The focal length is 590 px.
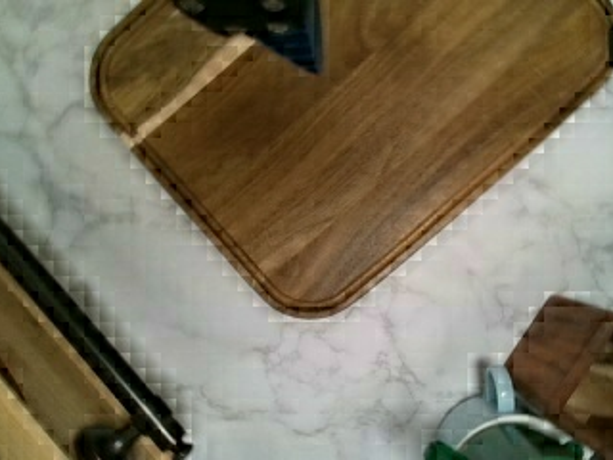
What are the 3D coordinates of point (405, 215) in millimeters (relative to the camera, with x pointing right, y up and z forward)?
(84, 12, 496)

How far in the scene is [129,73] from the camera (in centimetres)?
51.6

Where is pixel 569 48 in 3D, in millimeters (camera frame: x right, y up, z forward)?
(224, 154, 489)

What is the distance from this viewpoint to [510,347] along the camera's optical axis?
0.50 meters

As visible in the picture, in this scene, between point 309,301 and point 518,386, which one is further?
point 309,301

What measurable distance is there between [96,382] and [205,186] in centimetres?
18.5

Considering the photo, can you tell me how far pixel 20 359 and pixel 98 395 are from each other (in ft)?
0.25

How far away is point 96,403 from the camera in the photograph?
19.22 inches

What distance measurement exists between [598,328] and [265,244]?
0.870ft

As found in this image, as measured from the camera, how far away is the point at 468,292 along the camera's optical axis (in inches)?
19.93

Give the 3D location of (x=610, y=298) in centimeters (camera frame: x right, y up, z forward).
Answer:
(26.4, -5.9, 50.0)

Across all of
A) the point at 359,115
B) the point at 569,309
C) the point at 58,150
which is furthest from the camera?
the point at 58,150

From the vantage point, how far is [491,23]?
19.37 inches

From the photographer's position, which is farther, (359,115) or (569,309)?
(359,115)

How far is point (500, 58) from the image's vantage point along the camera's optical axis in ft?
1.61

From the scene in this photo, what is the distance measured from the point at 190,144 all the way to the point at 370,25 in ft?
0.60

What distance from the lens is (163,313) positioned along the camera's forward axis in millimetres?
526

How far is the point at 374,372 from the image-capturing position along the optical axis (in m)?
0.51

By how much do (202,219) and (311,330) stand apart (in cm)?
13.4

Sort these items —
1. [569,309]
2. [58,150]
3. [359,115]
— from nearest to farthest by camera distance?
1. [569,309]
2. [359,115]
3. [58,150]

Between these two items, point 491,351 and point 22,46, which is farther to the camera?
point 22,46

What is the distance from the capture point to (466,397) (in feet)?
1.66

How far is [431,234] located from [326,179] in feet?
0.33
